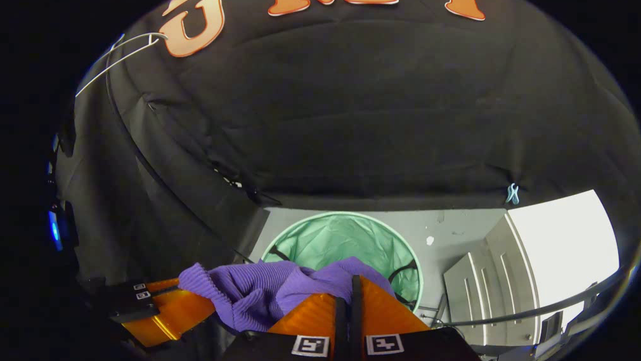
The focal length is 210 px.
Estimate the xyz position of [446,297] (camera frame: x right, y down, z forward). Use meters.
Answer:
(0.410, 0.438, 0.472)

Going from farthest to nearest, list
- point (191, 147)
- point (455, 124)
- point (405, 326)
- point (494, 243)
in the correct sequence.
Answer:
1. point (191, 147)
2. point (455, 124)
3. point (494, 243)
4. point (405, 326)

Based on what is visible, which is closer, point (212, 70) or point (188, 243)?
point (212, 70)

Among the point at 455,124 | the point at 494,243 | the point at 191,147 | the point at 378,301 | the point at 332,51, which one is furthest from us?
the point at 191,147

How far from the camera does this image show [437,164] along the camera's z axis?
75.7cm

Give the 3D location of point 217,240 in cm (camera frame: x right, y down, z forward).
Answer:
(-47.8, 29.4, 80.8)

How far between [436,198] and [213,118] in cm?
105.5

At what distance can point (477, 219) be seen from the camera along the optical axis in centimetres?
70.9

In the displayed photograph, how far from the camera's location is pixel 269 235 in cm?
98.3

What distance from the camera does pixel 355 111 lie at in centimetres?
64.2

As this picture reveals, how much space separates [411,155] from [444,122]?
8.14 inches

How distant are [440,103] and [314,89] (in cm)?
42.9

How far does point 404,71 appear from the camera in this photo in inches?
19.87

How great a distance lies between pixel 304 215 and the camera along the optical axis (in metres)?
1.02

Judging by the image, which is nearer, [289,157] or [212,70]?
[212,70]

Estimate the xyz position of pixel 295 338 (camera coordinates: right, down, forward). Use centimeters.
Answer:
(-1.4, 7.6, 6.2)

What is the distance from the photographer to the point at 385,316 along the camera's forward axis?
0.263ft

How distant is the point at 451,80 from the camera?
490mm

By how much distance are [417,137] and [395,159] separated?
13.8 centimetres

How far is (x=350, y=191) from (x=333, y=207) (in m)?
0.12

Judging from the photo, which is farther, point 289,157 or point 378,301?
point 289,157

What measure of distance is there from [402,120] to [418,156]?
7.71 inches

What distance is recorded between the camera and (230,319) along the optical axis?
0.354 ft
